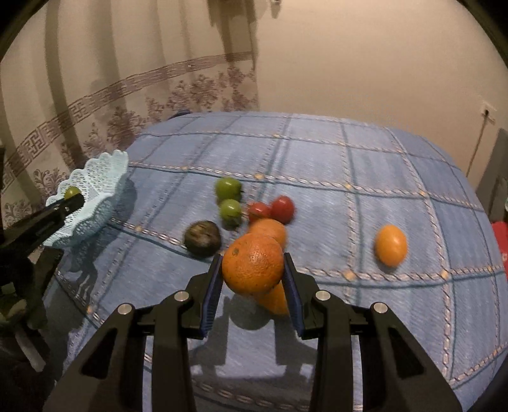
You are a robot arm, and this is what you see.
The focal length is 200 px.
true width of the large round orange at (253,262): 3.4 centimetres.
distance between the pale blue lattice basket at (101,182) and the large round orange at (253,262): 36.1 centimetres.
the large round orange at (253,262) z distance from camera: 9.9 centimetres.
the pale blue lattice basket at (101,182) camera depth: 29.4 centimetres.
